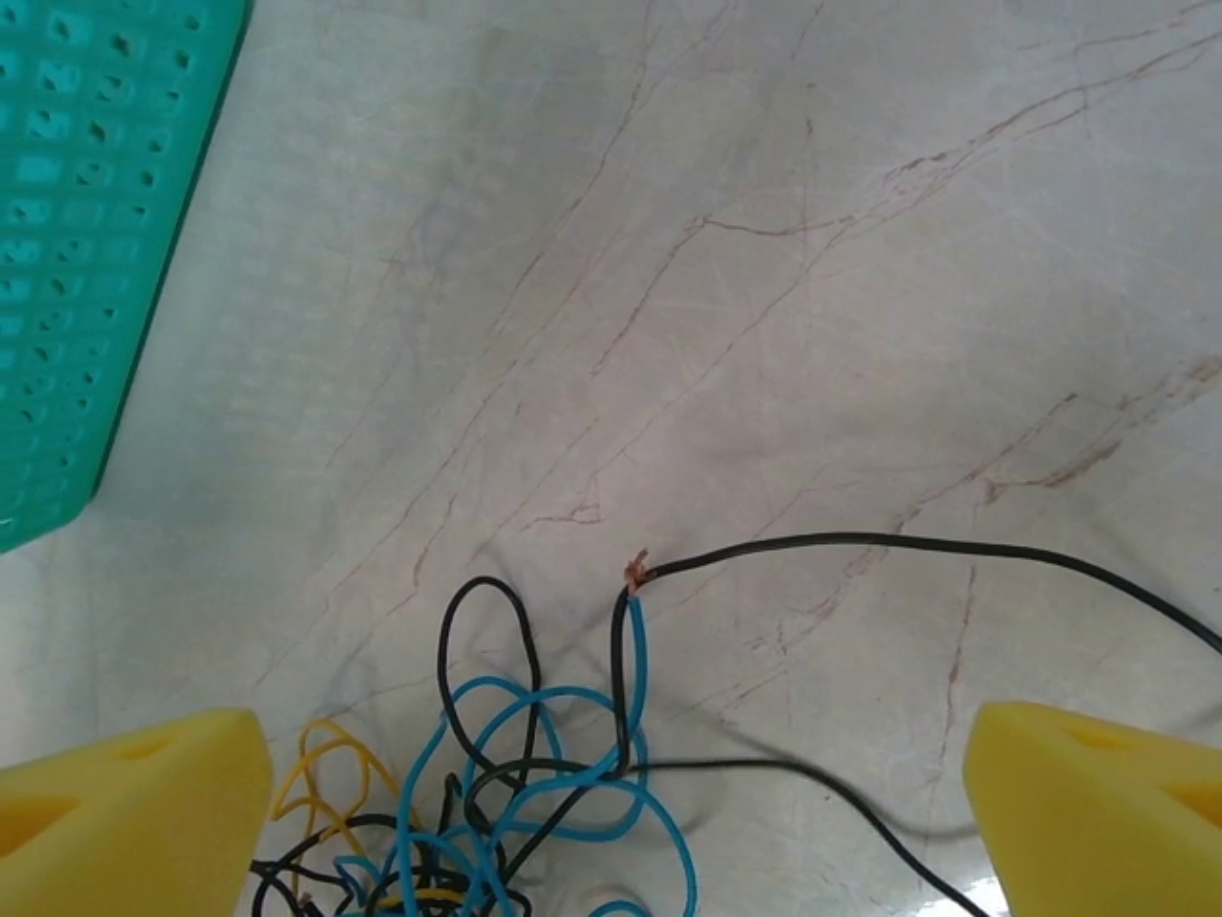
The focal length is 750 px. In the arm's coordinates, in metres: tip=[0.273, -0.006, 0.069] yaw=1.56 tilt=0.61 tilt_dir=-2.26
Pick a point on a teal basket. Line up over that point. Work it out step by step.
Teal basket: pixel (111, 85)
Where the gripper would land: (760, 615)
Gap right in the image ≈ -0.140 m
Gap up in the image ≈ 0.114 m
Image right, in the arm's axes = (cos(yaw), sin(yaw)) = (cos(1.56), sin(1.56)) = (0.011, 1.000)
Image up, in the arm's axes = (-sin(yaw), cos(yaw)) = (-1.000, 0.011)
Move = gap right × image right + gap up × image up = -0.140 × (0.011, 1.000) + 0.114 × (-1.000, 0.011) = (-0.116, -0.139) m
Goal = tip + move = (0.273, -0.006) + (-0.116, -0.139) = (0.157, -0.145) m
Distance to move = √((-0.116)² + (-0.139)²) = 0.181 m
Lined up before moving (within 0.02 m)? 0.181 ≥ 0.02, so no
